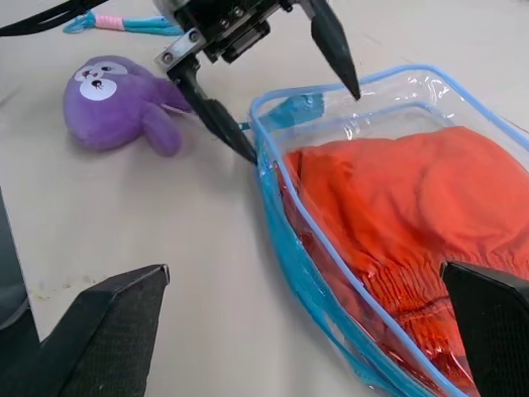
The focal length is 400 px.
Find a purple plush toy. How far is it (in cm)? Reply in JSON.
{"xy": [115, 100], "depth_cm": 28.0}
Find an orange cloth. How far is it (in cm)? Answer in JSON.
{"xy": [407, 204], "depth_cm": 22.6}
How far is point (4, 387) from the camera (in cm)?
5.4
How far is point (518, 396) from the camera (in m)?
0.070
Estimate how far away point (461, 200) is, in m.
0.229
